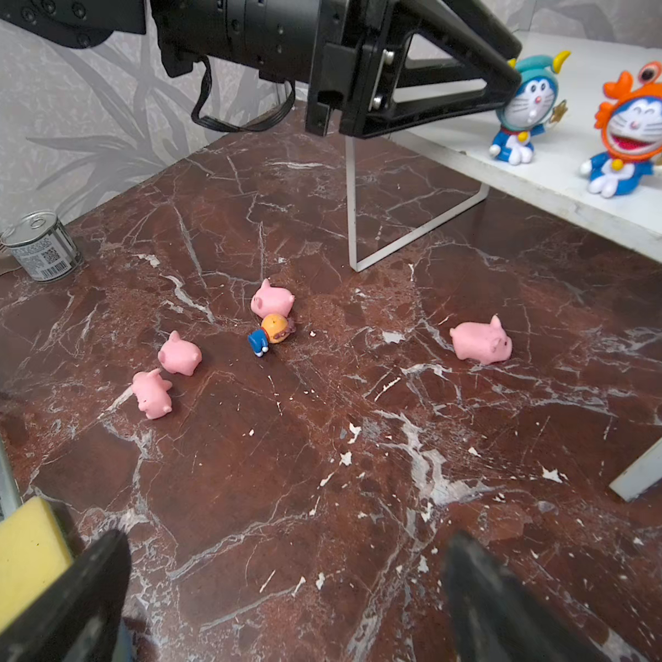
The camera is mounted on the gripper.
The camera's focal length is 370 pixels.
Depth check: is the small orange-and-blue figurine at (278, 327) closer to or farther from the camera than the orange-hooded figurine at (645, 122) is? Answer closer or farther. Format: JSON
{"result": "farther"}
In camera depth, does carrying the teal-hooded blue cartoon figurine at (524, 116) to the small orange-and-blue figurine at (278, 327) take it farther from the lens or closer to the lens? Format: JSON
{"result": "farther"}
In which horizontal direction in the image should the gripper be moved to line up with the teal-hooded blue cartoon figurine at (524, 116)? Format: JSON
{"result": "right"}
